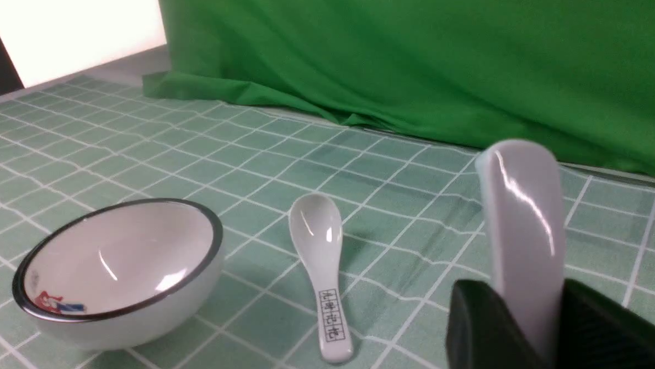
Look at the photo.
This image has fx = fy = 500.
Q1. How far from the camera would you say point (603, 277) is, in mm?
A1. 311 mm

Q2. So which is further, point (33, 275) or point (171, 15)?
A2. Point (171, 15)

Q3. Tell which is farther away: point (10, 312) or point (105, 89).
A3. Point (105, 89)

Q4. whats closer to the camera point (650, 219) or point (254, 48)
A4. Point (650, 219)

